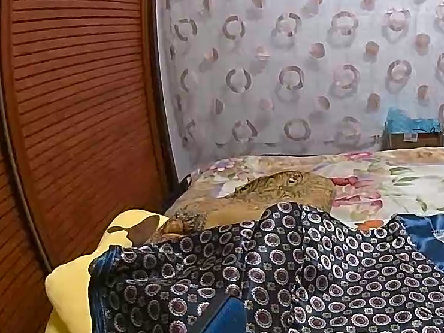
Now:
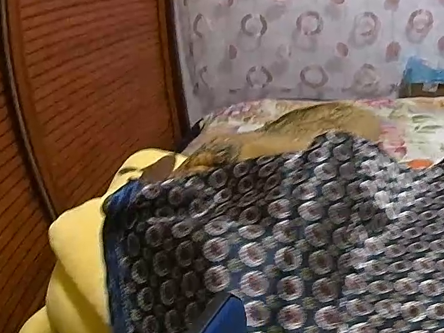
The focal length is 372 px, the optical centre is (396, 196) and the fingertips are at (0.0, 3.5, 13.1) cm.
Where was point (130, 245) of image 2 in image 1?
[112, 301]
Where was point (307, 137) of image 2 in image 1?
[264, 206]
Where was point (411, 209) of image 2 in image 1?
[355, 270]
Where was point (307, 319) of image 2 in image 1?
out of view
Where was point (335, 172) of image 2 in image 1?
[280, 240]
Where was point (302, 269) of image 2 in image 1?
[248, 324]
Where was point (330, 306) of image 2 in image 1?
out of view
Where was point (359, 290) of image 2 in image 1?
out of view
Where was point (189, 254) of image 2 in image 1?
[157, 311]
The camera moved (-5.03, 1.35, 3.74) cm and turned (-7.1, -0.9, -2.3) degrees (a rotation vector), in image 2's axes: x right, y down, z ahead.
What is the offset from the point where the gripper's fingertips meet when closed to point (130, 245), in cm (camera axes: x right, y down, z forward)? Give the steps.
Same point in image 1: (112, 301)
Lens distortion: too large to triangulate
Depth by eye ≈ 19.9 cm
Right of the camera ≈ -17.7 cm
Down from the camera ≈ 3.2 cm
From the fingertips = (right, down, depth) − fingertips = (-17.7, 3.2, 19.9) − (0.0, 3.5, 13.1) = (-17.7, -0.3, 6.8) cm
If I closed now, would that point be between the fingertips? no
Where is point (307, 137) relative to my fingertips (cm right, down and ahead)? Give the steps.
Same point in image 1: (264, 206)
Lens distortion: too large to triangulate
Depth by eye ≈ 35.3 cm
Right of the camera ≈ -8.8 cm
Down from the camera ≈ -5.8 cm
From the fingertips = (right, down, depth) − fingertips = (-8.8, -5.8, 35.3) − (0.0, 3.5, 13.1) = (-8.8, -9.3, 22.2) cm
If I closed now, would that point be between the fingertips? no
